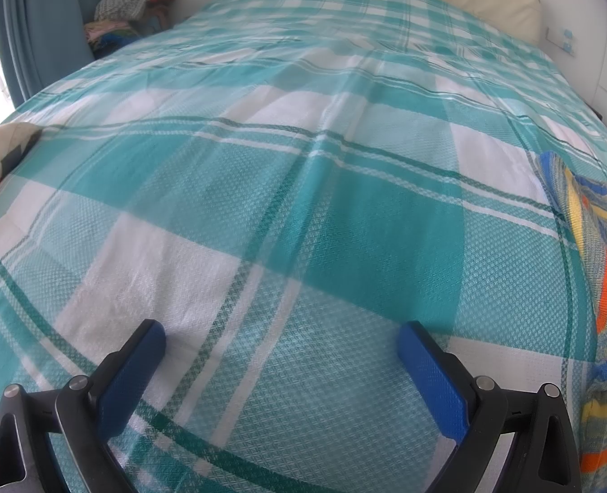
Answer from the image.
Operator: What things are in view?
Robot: Checked bedspread, cream pillow, blue curtain, multicoloured striped cloth, gripper fingers
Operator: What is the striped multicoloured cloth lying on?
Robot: The checked bedspread
Operator: Guess how far the point at 287,56 is from the lens. Answer in centimetres.
Robot: 29.3cm
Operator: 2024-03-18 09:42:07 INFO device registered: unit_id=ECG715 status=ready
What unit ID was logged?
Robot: ECG715
Operator: Give me the range from the camera to the point at 68,413. Answer in centimetres.
Robot: 3.7cm
Operator: Estimate the camera's range to the teal-and-white checked bedspread at pixel 284,172. Answer in centimetres.
Robot: 13.7cm
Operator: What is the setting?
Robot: A bedroom, over a bed
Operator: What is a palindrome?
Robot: A palindrome is a word or phrase that reads the same forwards and backwards.
